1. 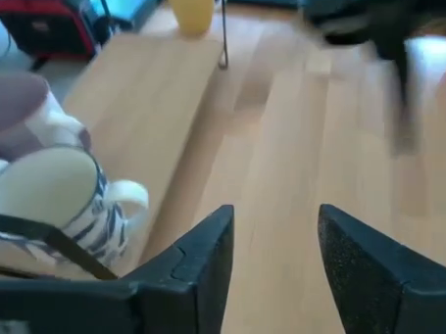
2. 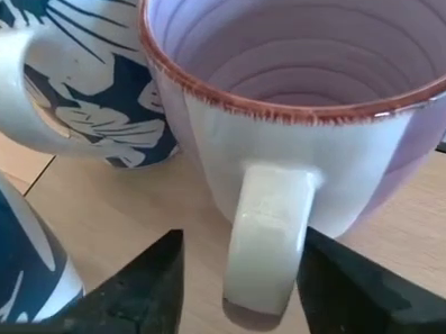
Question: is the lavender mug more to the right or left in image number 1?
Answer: Left.

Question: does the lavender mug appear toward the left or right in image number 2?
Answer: Right.

